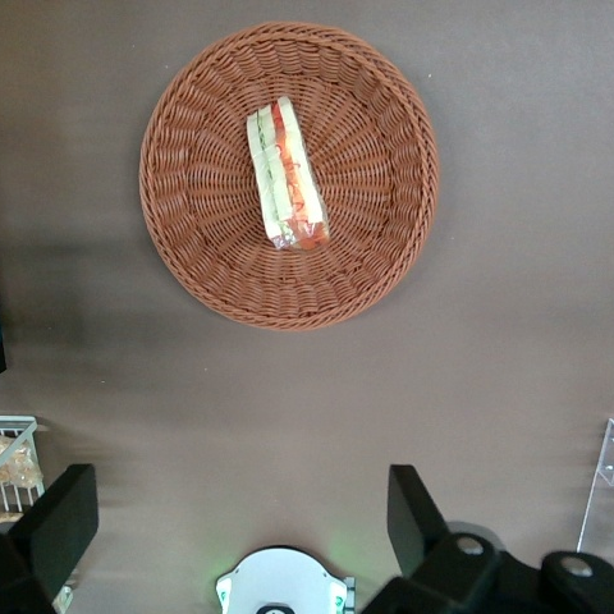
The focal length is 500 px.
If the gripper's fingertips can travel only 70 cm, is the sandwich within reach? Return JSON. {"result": true}
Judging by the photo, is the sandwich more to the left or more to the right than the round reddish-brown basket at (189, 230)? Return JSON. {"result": "right"}
